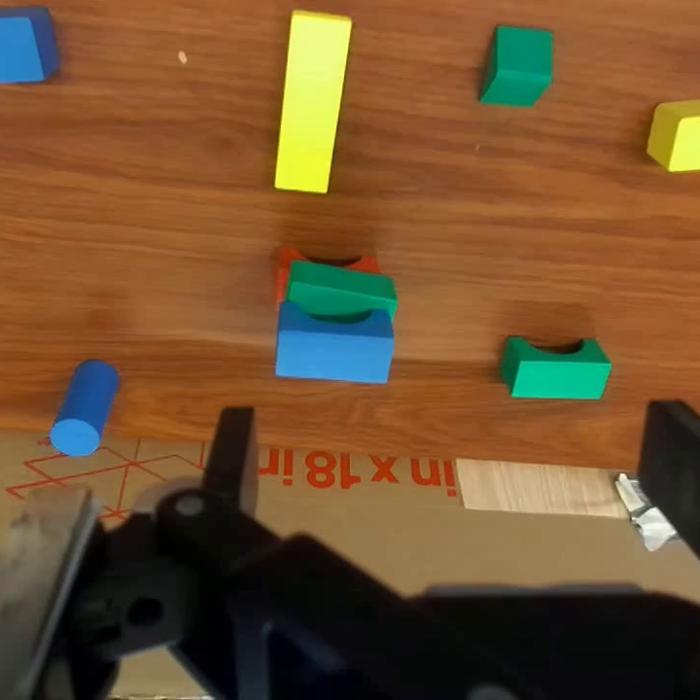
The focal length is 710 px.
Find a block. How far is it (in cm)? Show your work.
Location: (316, 30)
Edge pixels: (282, 99), (339, 106)
Size in pixels = √((339 - 282)² + (106 - 99)²) = 57 px
True size ≈ 2.9 cm
Distance = focal length × true size / size in pixels = 710 × 2.9 / 57 = 36.1 cm
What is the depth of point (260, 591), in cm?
8.8
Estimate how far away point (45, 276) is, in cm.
42.9
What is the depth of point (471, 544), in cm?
49.8
